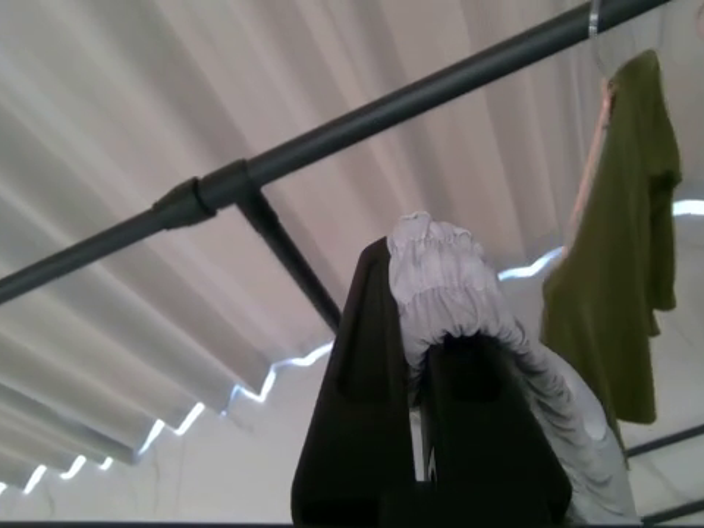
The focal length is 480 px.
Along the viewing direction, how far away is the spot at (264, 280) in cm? 143.7 cm
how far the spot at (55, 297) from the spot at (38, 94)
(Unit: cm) 57.1 cm
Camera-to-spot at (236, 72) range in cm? 101.1 cm
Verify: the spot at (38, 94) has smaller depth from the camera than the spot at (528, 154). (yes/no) yes
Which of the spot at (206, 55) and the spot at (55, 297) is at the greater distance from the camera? the spot at (55, 297)
